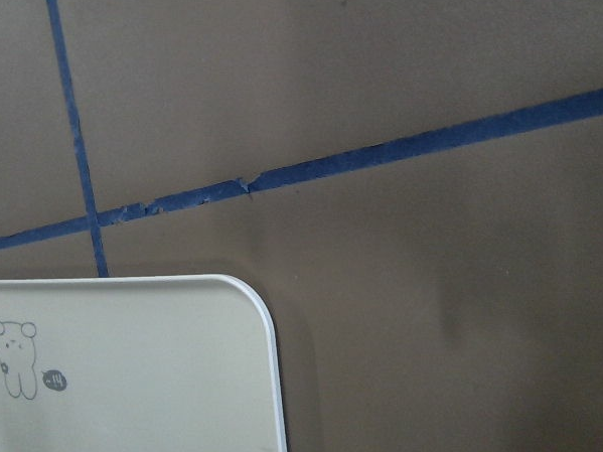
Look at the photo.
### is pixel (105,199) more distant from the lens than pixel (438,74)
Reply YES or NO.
YES.

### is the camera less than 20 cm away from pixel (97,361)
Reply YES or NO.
NO.

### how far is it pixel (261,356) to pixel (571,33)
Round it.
21 cm.

